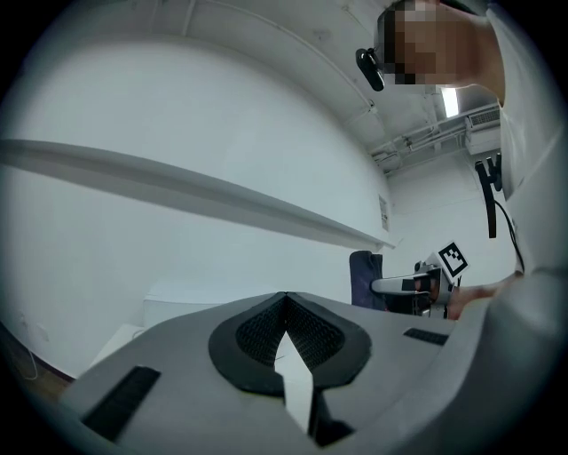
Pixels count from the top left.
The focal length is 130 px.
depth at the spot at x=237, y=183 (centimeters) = 64.5
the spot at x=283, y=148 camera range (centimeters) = 86.3
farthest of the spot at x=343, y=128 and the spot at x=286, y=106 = spot at x=343, y=128
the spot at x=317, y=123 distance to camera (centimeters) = 119.1
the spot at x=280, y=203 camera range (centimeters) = 84.8
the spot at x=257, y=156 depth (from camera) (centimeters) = 73.6
